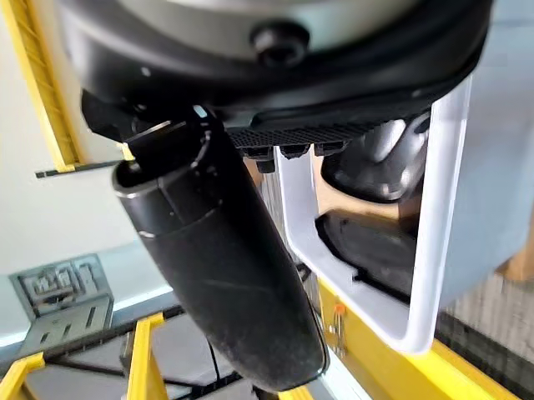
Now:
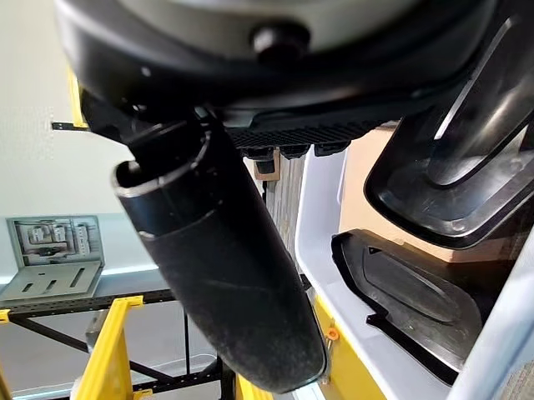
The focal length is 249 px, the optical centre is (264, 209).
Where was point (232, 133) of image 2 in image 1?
on the gripper
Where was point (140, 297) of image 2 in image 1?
[160, 314]
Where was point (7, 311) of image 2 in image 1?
[42, 353]
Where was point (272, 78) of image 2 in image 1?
on the gripper
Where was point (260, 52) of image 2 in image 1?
on the gripper
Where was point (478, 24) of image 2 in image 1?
on the gripper
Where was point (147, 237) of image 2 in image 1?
on the gripper
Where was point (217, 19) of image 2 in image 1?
on the gripper
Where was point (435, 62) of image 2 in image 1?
on the gripper
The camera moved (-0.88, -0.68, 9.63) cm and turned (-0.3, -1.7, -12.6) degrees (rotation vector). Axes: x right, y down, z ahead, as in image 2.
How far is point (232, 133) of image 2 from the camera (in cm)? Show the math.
In image 1: it moves with the camera, so can't triangulate
Depth by eye ≈ 7.2 cm
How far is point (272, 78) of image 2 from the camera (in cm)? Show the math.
In image 1: it moves with the camera, so can't triangulate
Depth by eye ≈ 5.3 cm
